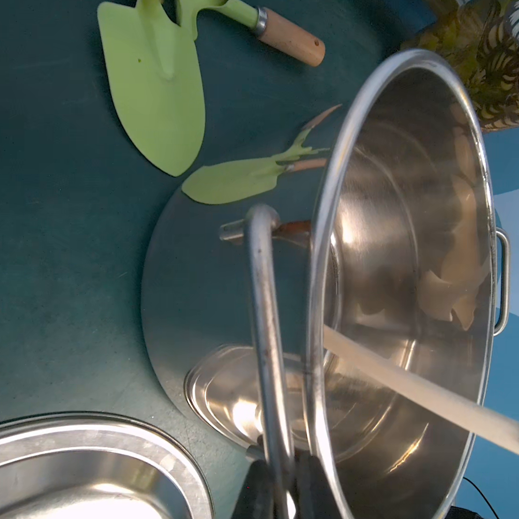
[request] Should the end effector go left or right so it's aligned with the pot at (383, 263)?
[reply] For alignment with the pot at (383, 263), the direction of travel is right.
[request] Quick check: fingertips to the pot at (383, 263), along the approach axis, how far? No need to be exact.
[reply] Measured along the approach axis, the fingertips are short of the pot at (383, 263) by 21 centimetres.
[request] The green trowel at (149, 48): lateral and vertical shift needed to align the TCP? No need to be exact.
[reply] The sideways and vertical offset from the gripper's axis to the green trowel at (149, 48) is 10 centimetres left and 12 centimetres up.
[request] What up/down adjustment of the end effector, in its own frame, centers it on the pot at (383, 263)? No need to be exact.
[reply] For the arm to point straight at the pot at (383, 263), its up/down shift in the end effector's frame is 4 centimetres down.
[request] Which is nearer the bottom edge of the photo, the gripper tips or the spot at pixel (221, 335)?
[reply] The gripper tips are closer to the bottom edge than the spot at pixel (221, 335).
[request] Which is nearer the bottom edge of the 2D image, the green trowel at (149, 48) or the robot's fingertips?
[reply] The robot's fingertips are closer to the bottom edge than the green trowel at (149, 48).
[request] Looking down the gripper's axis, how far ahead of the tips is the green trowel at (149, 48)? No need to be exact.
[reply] In the pointing direction, the distance still to close between the jaws and the green trowel at (149, 48) is 19 centimetres.
